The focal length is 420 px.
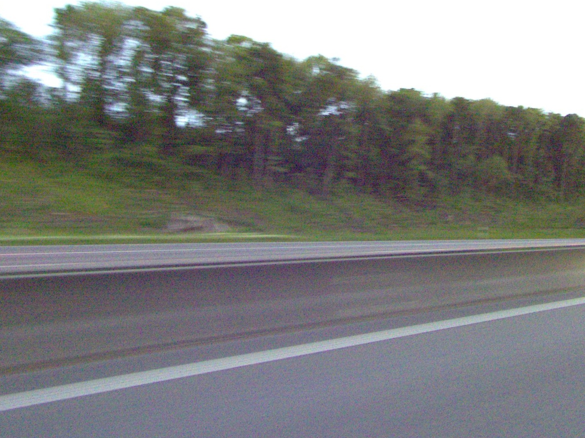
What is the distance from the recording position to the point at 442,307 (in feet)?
22.0

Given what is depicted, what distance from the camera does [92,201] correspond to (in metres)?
44.5

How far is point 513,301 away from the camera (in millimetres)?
7328

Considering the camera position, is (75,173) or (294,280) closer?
(294,280)

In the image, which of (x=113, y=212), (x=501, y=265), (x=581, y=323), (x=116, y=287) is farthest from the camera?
(x=113, y=212)

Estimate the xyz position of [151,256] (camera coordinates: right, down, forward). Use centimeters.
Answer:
(-530, 135, 1584)

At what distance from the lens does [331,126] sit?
6860 cm

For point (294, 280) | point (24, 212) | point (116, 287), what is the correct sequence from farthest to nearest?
point (24, 212) > point (294, 280) > point (116, 287)

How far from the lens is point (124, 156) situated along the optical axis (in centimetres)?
5197

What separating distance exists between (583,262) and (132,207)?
44.1 meters

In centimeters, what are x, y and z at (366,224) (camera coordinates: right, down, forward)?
(1070, 74, 6120)

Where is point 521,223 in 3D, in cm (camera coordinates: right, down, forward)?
(3220, 58, 5957)

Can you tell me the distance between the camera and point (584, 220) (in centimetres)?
6439

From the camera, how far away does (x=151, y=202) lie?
4872 cm

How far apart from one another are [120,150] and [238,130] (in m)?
17.0

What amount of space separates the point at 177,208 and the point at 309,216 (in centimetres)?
1840

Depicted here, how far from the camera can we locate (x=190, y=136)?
60.8 meters

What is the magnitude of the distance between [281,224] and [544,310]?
4584 centimetres

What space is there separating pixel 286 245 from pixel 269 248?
98.0 inches

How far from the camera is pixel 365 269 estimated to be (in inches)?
242

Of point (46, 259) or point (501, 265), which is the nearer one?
point (501, 265)

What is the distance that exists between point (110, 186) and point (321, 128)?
108ft

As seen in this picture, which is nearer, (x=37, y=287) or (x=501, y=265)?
(x=37, y=287)
